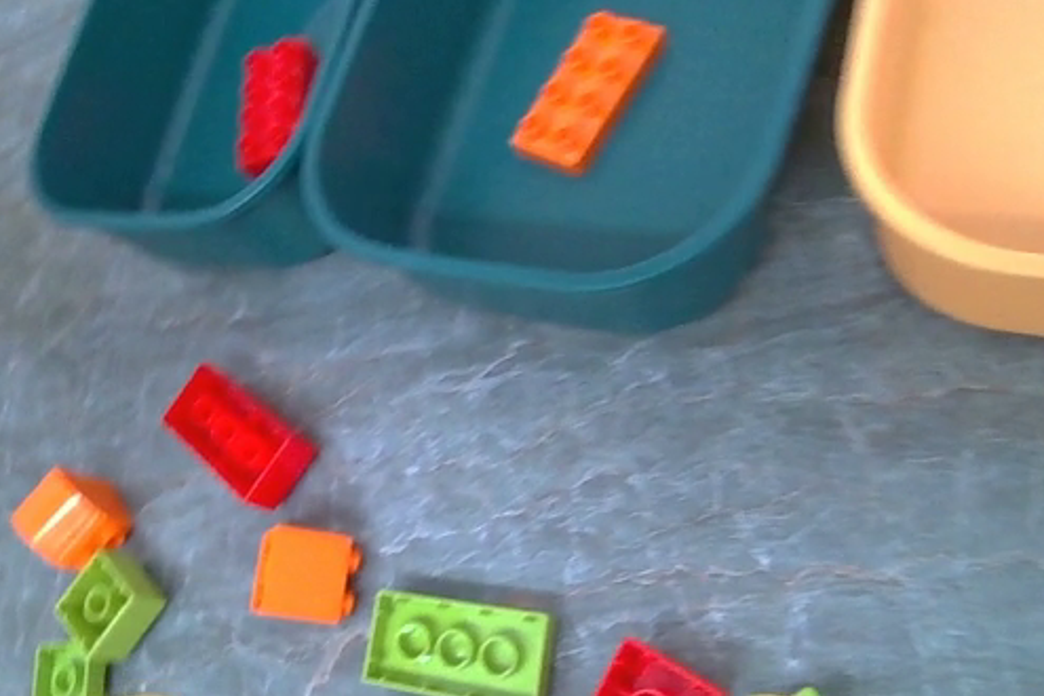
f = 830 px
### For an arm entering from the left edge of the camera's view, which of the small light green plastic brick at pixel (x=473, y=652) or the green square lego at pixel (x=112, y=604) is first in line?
The green square lego.

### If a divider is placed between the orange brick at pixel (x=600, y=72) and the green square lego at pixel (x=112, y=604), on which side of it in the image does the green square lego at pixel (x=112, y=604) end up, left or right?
Left.

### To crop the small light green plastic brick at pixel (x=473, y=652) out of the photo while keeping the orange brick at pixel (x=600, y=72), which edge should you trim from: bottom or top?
Bottom.

